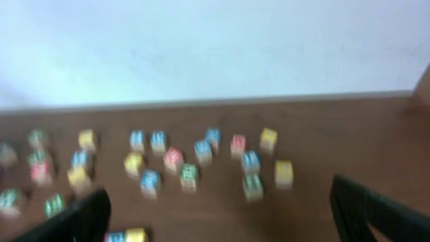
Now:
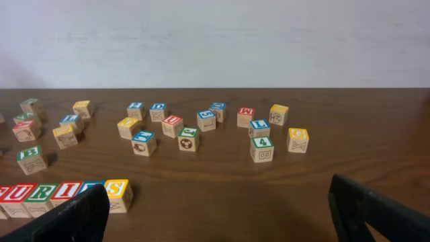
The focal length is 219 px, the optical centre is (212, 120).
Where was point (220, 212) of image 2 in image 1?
out of view
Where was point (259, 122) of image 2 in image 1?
[250, 155]
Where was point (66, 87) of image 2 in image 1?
[65, 107]
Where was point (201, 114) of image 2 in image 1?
[198, 146]
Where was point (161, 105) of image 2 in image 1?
[161, 136]
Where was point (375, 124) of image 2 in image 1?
[355, 145]
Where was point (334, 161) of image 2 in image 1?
[314, 193]
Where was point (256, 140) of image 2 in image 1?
[247, 179]
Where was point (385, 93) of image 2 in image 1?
[369, 101]
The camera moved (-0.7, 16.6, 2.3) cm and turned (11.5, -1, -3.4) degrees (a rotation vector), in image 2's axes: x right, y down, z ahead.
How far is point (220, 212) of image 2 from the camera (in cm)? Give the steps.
In image 1: out of view, so can't triangulate
Estimated depth ≈ 27.9 cm
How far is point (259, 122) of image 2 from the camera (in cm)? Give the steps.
In image 1: (250, 155)
Lens distortion: small
Corrected for the turn = (250, 155) rotated by (-11.5, 1, 3.4) degrees = (253, 205)
Disparity in y = 205 − 122 = 83 px
Pixels from centre = 205 − 120 = 85 px
Depth = (focal length × move down − pixels from centre × move ahead) ÷ disparity = (219 × 16.6 − 85 × 2.3) ÷ 83 = (3635.4 − 195.5) ÷ 83 = 3439.9 ÷ 83 = 41.4 cm
